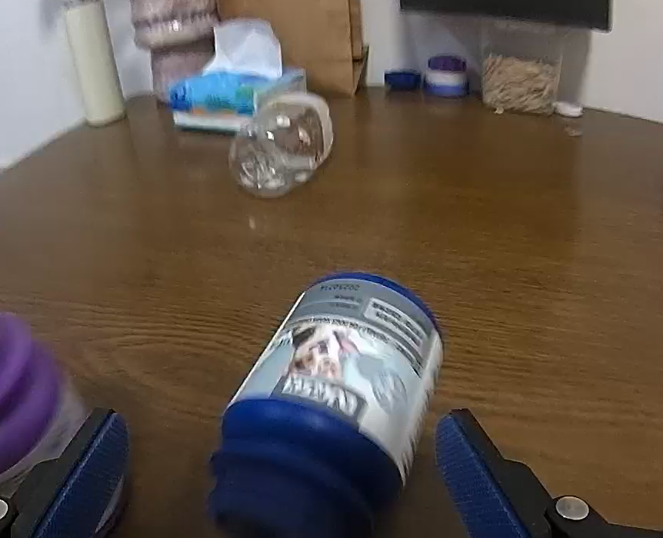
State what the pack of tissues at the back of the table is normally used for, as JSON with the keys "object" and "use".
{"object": "pack of tissues", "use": "wiping hands, faces or small spills"}
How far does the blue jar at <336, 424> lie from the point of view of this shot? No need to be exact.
124 millimeters
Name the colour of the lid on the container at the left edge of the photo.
Purple
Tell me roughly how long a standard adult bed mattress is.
About 2 metres
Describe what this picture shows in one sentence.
A gripper reaches toward a labelled container lying on a brown wooden table, with a clear container, a pack of tissues and other items further back.
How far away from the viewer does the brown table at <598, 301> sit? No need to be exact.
250 millimeters
